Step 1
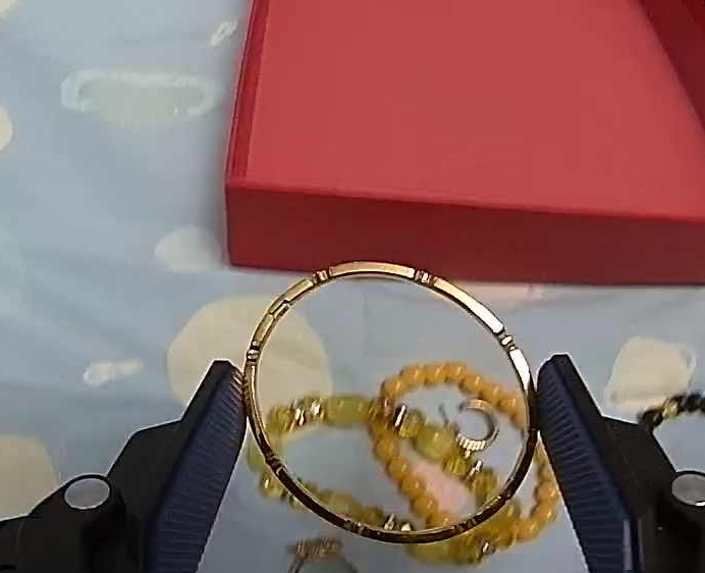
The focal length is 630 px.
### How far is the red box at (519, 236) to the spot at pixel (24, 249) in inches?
approx. 7.0 in

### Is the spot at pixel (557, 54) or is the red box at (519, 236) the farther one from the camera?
the spot at pixel (557, 54)

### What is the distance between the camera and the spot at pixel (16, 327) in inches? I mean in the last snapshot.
approx. 7.8 in

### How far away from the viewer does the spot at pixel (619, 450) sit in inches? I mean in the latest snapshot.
approx. 3.4 in

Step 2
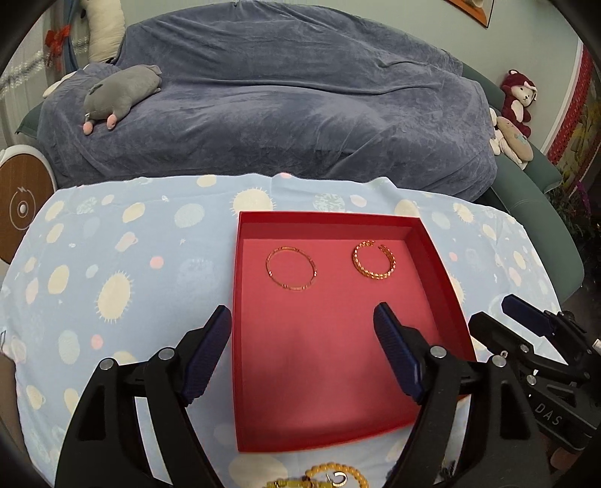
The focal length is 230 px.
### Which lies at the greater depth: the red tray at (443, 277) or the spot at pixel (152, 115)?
the spot at pixel (152, 115)

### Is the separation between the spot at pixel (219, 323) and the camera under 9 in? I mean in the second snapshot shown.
yes

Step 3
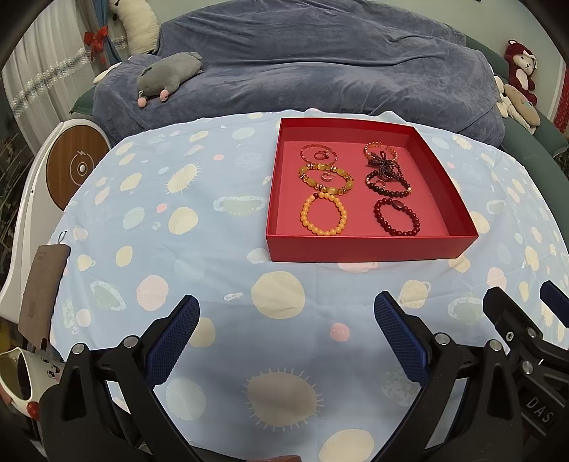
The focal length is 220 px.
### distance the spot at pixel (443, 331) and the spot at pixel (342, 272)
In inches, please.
approx. 5.4 in

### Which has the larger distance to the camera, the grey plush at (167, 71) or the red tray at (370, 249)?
the grey plush

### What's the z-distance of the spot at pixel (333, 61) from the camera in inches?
approx. 35.2 in

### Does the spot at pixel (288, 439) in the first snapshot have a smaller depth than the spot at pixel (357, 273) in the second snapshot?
yes

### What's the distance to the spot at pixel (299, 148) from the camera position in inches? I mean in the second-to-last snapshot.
approx. 28.9 in

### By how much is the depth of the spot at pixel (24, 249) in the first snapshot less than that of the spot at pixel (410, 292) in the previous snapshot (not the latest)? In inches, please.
2.4 in

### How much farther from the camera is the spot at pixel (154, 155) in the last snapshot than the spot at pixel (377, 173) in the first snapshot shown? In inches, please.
5.6 in

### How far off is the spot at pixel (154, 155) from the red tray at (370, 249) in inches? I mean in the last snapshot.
approx. 17.7 in

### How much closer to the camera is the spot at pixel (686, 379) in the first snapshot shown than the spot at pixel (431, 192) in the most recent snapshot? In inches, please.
2.4 in

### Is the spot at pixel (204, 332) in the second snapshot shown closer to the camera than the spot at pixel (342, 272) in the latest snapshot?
yes

